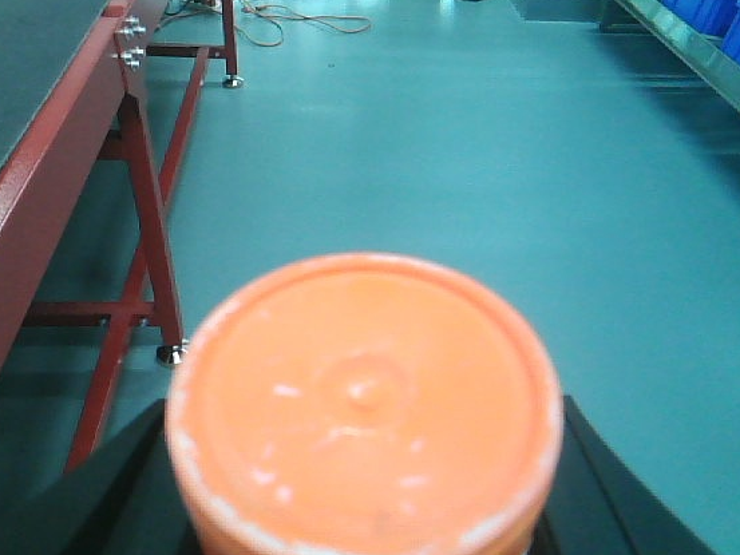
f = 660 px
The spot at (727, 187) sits 216 centimeters from the camera.
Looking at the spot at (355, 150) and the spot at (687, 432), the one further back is the spot at (355, 150).
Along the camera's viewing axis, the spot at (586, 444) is 10 centimeters out.
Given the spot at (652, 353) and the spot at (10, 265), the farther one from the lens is the spot at (652, 353).
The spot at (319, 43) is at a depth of 266 centimeters.
